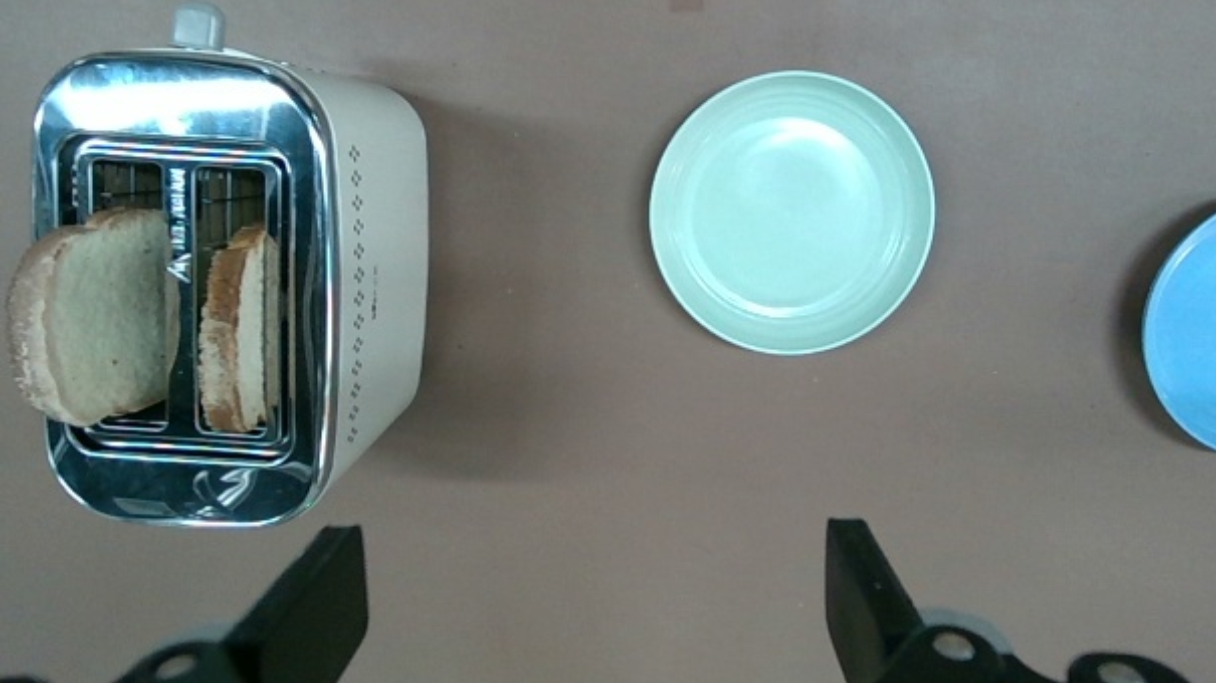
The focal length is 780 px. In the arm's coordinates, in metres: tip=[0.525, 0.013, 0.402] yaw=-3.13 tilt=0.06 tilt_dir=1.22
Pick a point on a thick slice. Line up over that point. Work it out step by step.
Thick slice: at (91, 292)
Spot straight below the gripper: (647, 252)
Gap right in the picture ≈ -0.260 m
Gap up in the picture ≈ 0.016 m, after correcting for the viewing angle (in raw pixels, the point is below the landing spot)
Picture right, in the arm's axes = (cos(yaw), sin(yaw)) = (cos(-3.13), sin(-3.13)) = (-1.000, -0.012)
Picture up, in the arm's axes = (-sin(yaw), cos(yaw)) = (0.012, -1.000)
Move = gap right * picture right + gap up * picture up = -0.260 * (-1.000, -0.012) + 0.016 * (0.012, -1.000) = (0.260, -0.013) m
Goal = tip + move = (0.525, 0.013) + (0.260, -0.013) = (0.785, 0.000) m
Distance to move = sqrt(0.260^2 + (-0.013)^2) = 0.260 m
Already lined up (within 0.02 m)? 0.260 >= 0.02, so no
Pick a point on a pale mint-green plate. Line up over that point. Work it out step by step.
Pale mint-green plate: at (792, 187)
Spot straight below the gripper: (647, 252)
Gap right in the picture ≈ 0.105 m
Gap up in the picture ≈ 0.046 m
Picture right, in the arm's axes = (cos(yaw), sin(yaw)) = (cos(-3.13), sin(-3.13)) = (-1.000, -0.012)
Picture up, in the arm's axes = (-sin(yaw), cos(yaw)) = (0.012, -1.000)
Move = gap right * picture right + gap up * picture up = 0.105 * (-1.000, -0.012) + 0.046 * (0.012, -1.000) = (-0.104, -0.047) m
Goal = tip + move = (0.525, 0.013) + (-0.104, -0.047) = (0.421, -0.034) m
Distance to move = sqrt((-0.104)^2 + (-0.047)^2) = 0.114 m
Already lined up (within 0.02 m)? 0.114 >= 0.02, so no
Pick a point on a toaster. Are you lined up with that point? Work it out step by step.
Toaster: at (222, 137)
Spot straight below the gripper: (647, 252)
Gap right in the picture ≈ -0.202 m
Gap up in the picture ≈ 0.088 m
Picture right, in the arm's axes = (cos(yaw), sin(yaw)) = (cos(-3.13), sin(-3.13)) = (-1.000, -0.012)
Picture up, in the arm's axes = (-sin(yaw), cos(yaw)) = (0.012, -1.000)
Move = gap right * picture right + gap up * picture up = -0.202 * (-1.000, -0.012) + 0.088 * (0.012, -1.000) = (0.203, -0.086) m
Goal = tip + move = (0.525, 0.013) + (0.203, -0.086) = (0.728, -0.073) m
Distance to move = sqrt(0.203^2 + (-0.086)^2) = 0.220 m
Lined up (within 0.02 m)? 0.220 >= 0.02, so no
